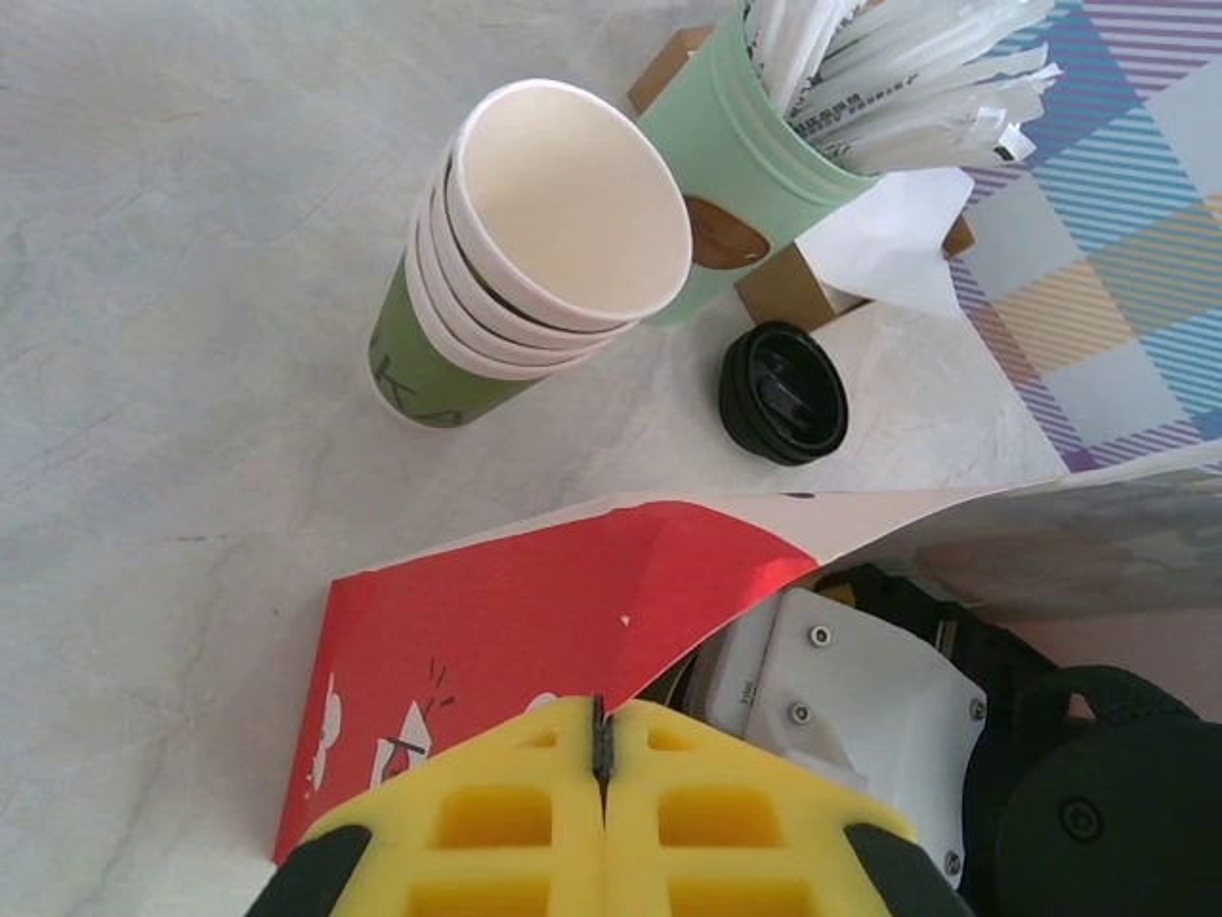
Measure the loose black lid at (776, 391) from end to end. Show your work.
True span ~ 8.6 cm
Edges: (747, 332), (811, 460)
Span in pixels = sqrt((811 - 747)**2 + (460 - 332)**2) = 143 px
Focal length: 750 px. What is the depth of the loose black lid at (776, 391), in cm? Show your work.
Depth = focal length * true span / span in pixels = 750 * 8.6 / 143 = 45.1 cm
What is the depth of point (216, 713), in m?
0.286
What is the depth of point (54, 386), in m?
0.288
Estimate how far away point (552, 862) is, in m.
0.059
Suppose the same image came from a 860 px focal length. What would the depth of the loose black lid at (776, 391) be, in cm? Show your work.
Depth = focal length * true span / span in pixels = 860 * 8.6 / 143 = 51.7 cm
